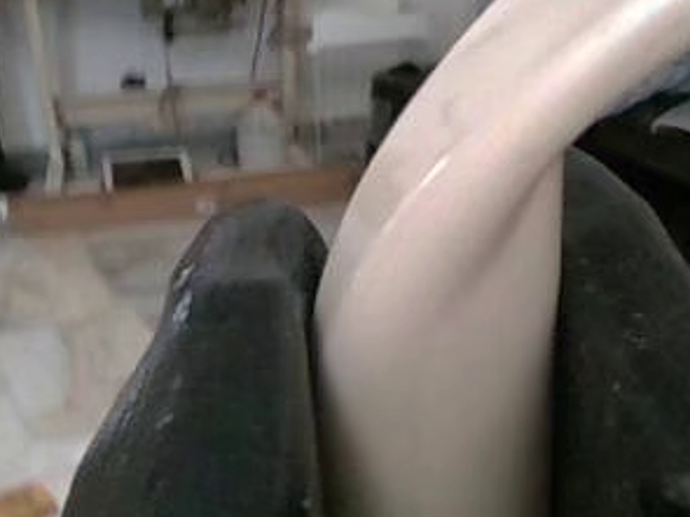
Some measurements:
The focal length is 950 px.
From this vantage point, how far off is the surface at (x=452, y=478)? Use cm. approximately 7.3 cm
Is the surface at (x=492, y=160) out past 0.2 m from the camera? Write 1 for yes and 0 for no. 0
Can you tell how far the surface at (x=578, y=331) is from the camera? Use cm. approximately 6.8 cm
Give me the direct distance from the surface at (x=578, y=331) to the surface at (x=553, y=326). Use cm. approximately 0.2 cm
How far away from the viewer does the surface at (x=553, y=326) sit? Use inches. approximately 2.7 in
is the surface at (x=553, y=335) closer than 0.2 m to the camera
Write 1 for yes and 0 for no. 1
